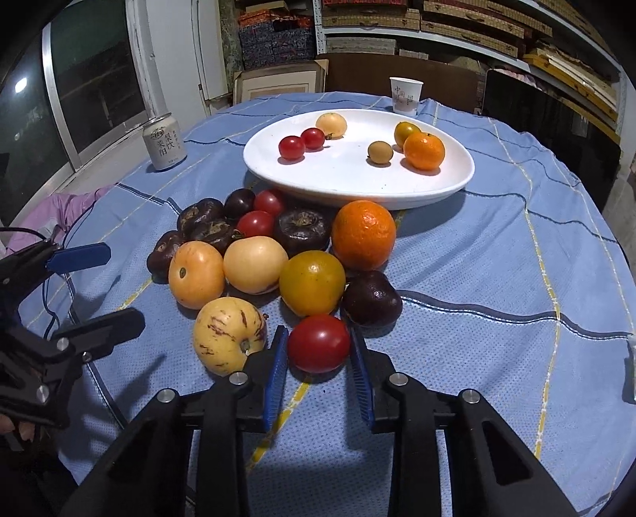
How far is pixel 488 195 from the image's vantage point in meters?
0.22

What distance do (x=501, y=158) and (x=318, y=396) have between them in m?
0.44

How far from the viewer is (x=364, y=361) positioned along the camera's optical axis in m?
0.09

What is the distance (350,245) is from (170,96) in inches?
60.35

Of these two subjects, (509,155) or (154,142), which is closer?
(154,142)

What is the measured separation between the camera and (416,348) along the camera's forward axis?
127mm

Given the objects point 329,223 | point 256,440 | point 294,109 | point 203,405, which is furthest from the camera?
point 294,109

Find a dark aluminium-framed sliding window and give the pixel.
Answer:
[80, 80]

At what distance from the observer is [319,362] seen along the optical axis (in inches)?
4.20

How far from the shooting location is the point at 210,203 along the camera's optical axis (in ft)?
0.65

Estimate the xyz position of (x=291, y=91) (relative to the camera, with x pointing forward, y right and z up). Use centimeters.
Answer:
(114.7, -16.8, 104.9)

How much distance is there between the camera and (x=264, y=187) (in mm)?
243

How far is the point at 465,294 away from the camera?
0.480 feet

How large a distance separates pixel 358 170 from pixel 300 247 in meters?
0.13

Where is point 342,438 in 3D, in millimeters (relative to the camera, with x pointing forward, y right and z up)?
(98, 11, -81)

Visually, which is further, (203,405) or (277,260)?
(277,260)

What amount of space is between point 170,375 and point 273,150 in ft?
0.86

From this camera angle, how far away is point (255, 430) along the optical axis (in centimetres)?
6.4
